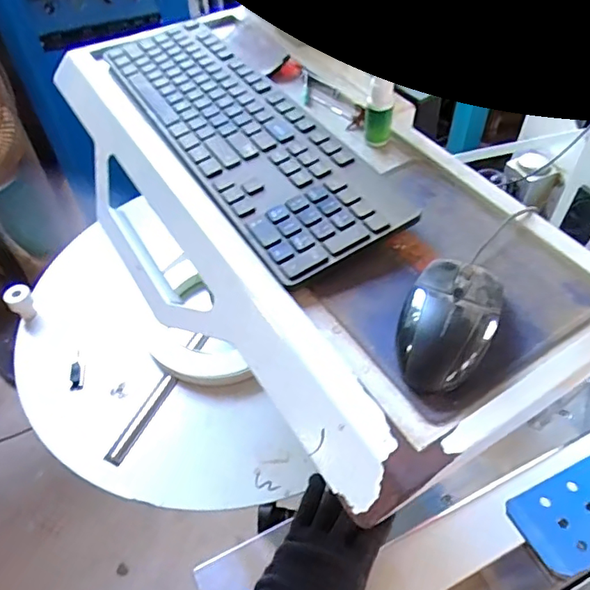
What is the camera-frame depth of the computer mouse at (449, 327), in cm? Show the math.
Edge pixels: (447, 259), (447, 392)
Real size across the line of sight: about 8.9 cm
Apparent size = 392 - 259 = 133 px
Focal length: about 510 px
Distance from the camera = focal length * real size / apparent size = 510 * 8.9 / 133 = 34.1 cm
